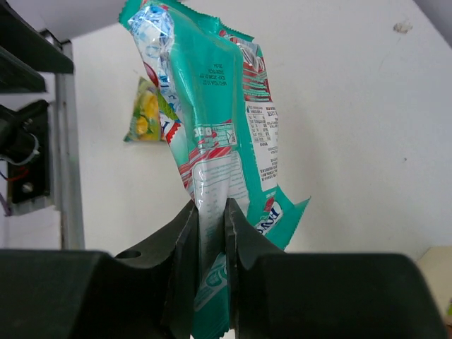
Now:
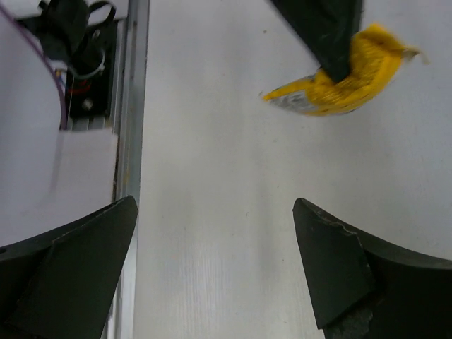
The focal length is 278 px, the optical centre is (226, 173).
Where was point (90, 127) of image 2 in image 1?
[33, 208]
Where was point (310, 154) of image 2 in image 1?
hidden
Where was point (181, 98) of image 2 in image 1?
[114, 166]
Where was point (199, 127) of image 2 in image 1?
[132, 190]
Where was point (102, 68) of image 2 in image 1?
[36, 153]
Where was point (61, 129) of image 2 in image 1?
[6, 216]
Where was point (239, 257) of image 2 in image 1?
hidden
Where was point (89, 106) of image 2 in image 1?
[29, 189]
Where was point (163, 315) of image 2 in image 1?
out of view
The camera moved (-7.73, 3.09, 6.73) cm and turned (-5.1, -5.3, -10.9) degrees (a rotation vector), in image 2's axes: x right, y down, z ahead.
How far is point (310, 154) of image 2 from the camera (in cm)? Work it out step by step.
Match in image 1: hidden, so can't triangulate
Depth: about 38.7 cm
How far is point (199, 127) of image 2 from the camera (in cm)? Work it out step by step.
Match in image 1: (132, 190)
Lens distortion: small
With the camera's turn undone = (132, 190) rotated by (5.1, 5.3, 10.9) degrees = (160, 150)
Shift in x = 160 - 199 = -39 px
Pixels from centre = 160 - 226 = -66 px
Depth = (focal length * move right - pixels from centre * move ahead) / shift = (278 * (-7.73) - (-66) * 6.73) / (-39) = (-2148.94 - (-444.18)) / (-39) = -1704.76 / (-39) = 43.7 cm
